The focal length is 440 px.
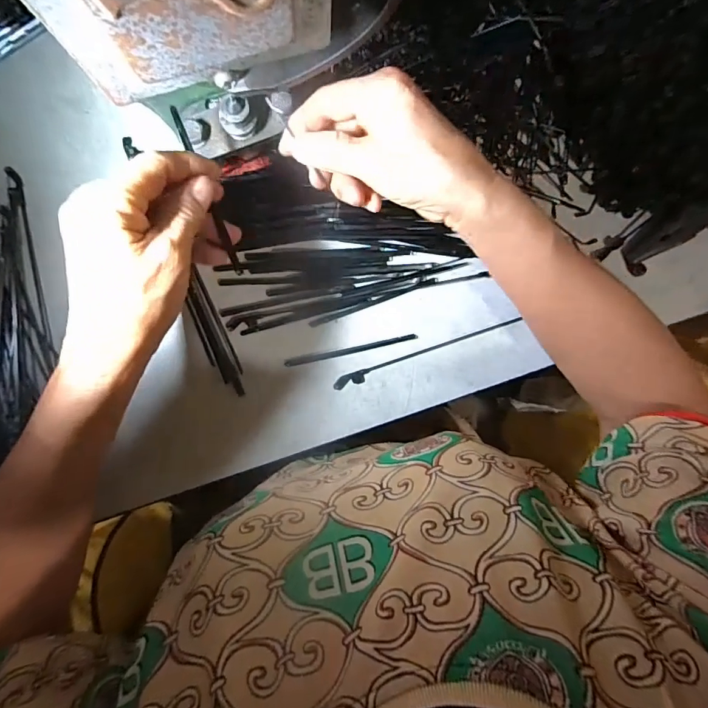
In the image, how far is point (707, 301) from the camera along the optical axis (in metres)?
0.355

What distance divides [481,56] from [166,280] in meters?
0.270

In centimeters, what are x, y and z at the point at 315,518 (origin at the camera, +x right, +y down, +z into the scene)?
(-2.3, 9.7, 26.0)

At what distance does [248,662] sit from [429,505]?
114 millimetres

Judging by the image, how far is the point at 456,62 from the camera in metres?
0.309

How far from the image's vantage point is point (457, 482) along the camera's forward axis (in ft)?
0.833

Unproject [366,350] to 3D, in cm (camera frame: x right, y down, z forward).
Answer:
(0.9, -0.3, 33.8)

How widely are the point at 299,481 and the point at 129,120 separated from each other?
28.3 centimetres

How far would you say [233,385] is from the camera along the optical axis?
0.327 meters

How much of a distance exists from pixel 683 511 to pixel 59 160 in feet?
1.449

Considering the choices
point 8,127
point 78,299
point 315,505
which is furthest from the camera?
point 8,127

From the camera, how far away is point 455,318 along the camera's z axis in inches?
13.42

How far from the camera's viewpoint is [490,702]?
6.46 inches

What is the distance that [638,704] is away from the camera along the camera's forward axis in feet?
0.539

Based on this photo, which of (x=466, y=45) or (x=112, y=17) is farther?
(x=466, y=45)

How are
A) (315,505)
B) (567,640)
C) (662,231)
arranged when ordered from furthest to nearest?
(662,231) > (315,505) > (567,640)

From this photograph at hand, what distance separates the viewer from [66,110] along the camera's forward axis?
0.998 feet

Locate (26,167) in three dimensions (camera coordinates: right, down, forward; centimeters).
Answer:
(-22.8, -13.0, 30.2)

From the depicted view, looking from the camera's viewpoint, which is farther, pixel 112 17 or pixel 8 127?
pixel 8 127

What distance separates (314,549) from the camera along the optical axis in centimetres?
24.1

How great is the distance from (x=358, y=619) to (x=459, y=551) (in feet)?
0.191

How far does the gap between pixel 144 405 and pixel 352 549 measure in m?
0.181

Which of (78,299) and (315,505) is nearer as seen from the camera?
(78,299)
